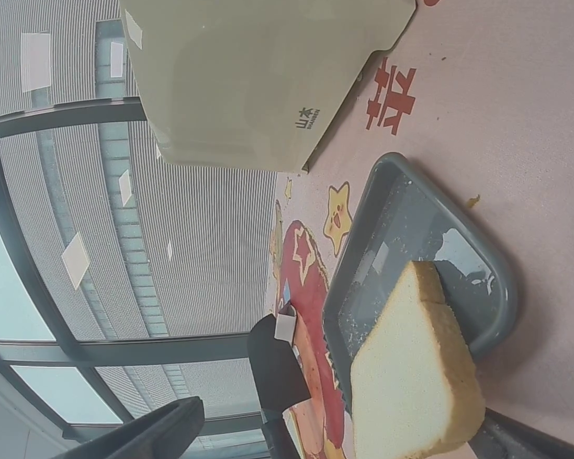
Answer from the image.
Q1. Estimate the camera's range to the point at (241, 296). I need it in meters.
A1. ~1.675 m

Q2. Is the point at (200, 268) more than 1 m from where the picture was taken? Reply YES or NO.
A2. YES

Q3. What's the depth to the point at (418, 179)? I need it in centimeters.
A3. ~10.9 cm

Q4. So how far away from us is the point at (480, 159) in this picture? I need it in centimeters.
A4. ~9.1 cm

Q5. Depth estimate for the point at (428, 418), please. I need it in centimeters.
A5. ~6.6 cm

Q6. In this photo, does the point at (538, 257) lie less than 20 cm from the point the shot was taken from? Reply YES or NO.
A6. YES

